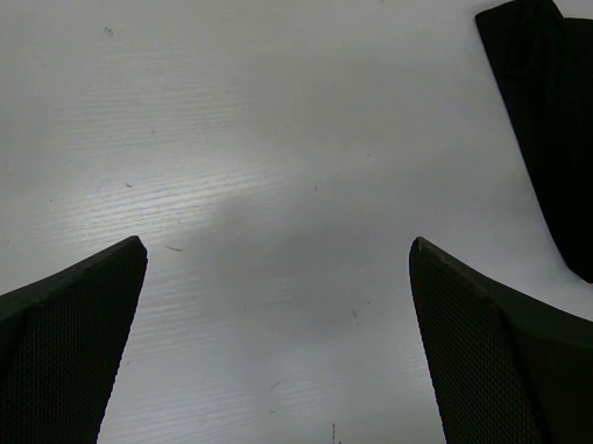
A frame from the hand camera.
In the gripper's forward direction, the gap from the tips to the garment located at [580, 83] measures 23.7 cm.
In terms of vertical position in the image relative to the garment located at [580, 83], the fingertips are further down.
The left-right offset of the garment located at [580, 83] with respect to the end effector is 24.9 cm to the right.
